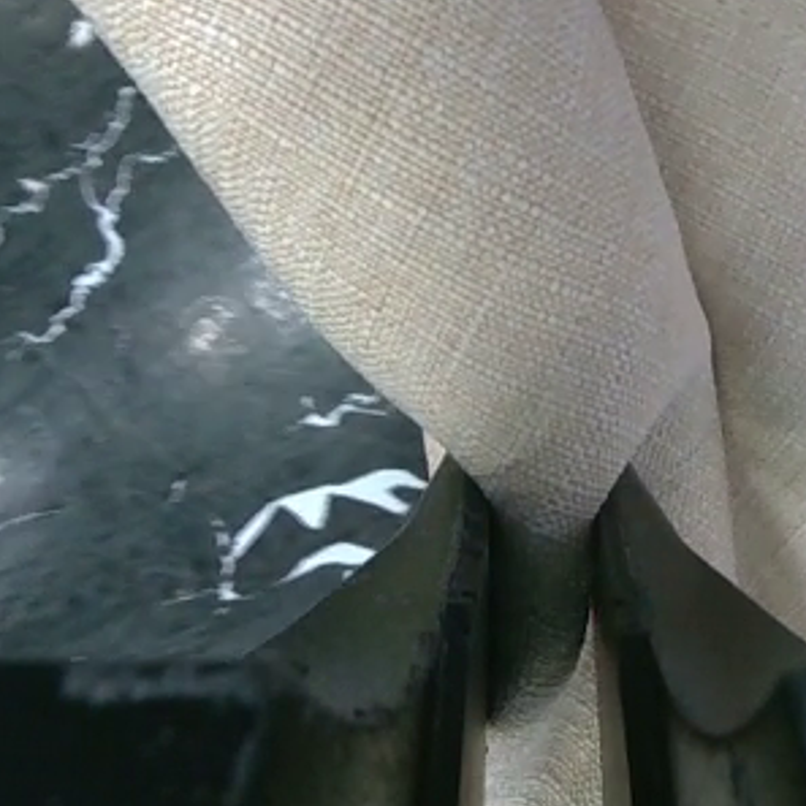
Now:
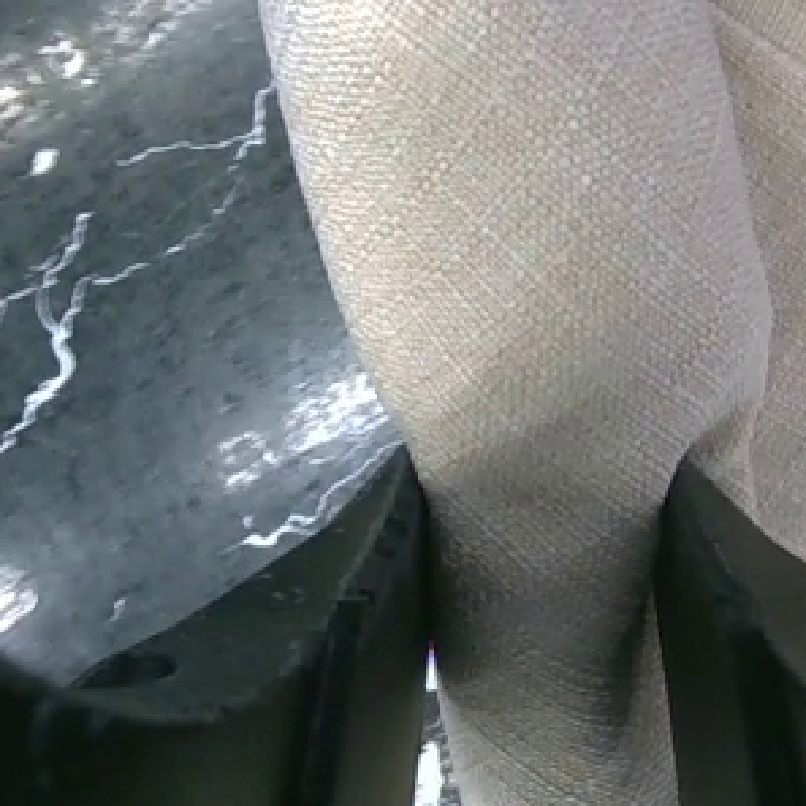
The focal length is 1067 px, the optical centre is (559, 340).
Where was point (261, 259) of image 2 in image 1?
hidden
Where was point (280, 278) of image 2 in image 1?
hidden
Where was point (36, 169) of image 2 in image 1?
[74, 40]
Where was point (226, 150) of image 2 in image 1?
hidden
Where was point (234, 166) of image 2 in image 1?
hidden
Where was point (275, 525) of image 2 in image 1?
[335, 404]
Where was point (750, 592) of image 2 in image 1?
on the gripper
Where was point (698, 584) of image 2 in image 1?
on the gripper
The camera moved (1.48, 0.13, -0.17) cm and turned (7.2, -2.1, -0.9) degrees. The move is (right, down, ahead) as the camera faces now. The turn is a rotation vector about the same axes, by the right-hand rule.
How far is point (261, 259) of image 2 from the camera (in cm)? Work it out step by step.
Match in image 1: hidden, so can't triangulate
Depth ≈ 15.0 cm
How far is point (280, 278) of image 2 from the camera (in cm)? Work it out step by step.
Match in image 1: hidden, so can't triangulate
Depth ≈ 15.0 cm
